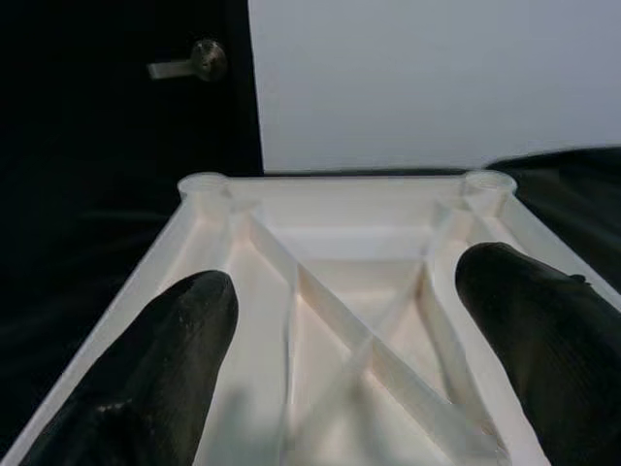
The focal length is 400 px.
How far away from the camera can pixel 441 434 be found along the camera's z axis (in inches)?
7.78

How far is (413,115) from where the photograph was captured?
613 mm

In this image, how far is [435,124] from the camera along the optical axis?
0.623 meters

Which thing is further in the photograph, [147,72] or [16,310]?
[147,72]

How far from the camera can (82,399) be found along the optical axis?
57 millimetres

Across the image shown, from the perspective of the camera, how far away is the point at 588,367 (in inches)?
2.39

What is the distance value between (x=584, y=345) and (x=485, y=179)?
0.413 m

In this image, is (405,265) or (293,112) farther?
(293,112)

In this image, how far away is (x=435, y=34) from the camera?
1.826 ft

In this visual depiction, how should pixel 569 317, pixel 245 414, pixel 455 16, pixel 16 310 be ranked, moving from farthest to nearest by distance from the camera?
pixel 455 16 → pixel 16 310 → pixel 245 414 → pixel 569 317

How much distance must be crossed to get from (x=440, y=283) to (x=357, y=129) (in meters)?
0.390

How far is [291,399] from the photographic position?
0.698 ft

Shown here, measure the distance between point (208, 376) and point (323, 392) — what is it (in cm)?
14.6

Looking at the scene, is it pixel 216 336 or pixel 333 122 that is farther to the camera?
pixel 333 122

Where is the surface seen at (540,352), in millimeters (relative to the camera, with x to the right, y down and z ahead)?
(42, 22, 71)

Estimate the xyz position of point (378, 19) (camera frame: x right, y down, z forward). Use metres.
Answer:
(0.092, -0.299, 0.544)

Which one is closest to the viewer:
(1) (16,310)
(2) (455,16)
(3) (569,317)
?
(3) (569,317)

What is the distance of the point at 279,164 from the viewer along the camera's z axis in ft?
2.109

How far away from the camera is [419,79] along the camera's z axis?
1.925 ft

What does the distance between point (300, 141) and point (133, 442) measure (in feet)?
1.954

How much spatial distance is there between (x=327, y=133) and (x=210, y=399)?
0.568 m

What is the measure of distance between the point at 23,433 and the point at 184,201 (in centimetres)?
24.6

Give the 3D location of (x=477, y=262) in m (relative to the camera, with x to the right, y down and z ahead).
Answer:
(0.040, 0.007, 0.095)
